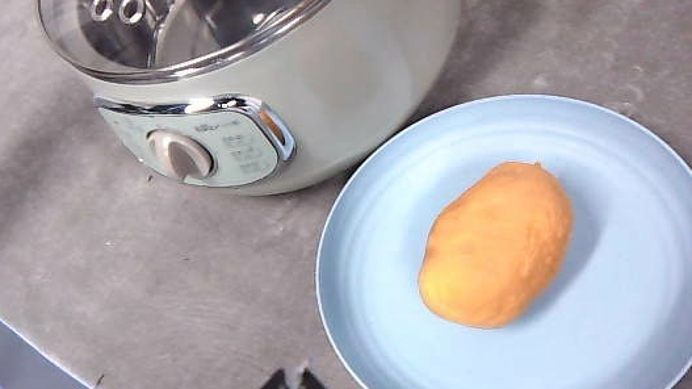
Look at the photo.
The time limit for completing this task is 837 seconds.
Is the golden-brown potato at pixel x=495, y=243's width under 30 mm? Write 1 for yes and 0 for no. 0
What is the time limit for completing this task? 837 seconds
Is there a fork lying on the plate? No, there is not.
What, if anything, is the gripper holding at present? The gripper does not appear to be holding anything.
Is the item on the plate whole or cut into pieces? It is whole.
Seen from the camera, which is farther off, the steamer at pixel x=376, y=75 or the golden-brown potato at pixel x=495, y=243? the steamer
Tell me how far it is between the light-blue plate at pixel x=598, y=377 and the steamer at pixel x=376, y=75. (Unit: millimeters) 193 mm
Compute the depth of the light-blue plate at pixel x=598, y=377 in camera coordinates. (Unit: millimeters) 291 mm
